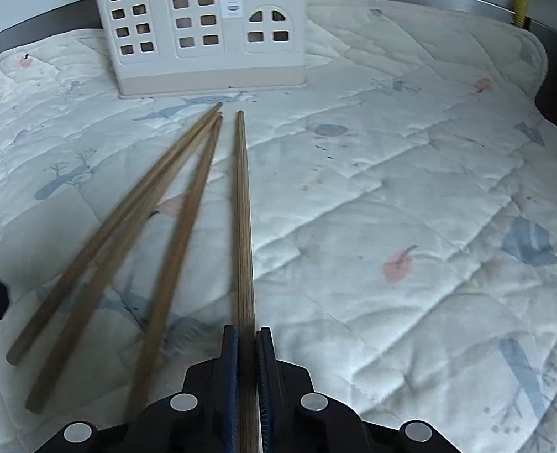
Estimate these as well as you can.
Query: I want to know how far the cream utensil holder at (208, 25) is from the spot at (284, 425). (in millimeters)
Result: 293
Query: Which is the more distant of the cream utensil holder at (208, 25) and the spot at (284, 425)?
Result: cream utensil holder at (208, 25)
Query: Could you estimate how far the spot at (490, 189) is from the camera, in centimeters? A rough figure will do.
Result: 20
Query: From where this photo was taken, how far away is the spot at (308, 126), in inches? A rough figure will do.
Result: 10
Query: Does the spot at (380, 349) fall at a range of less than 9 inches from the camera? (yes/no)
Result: Yes.
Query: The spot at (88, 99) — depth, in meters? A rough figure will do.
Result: 0.31
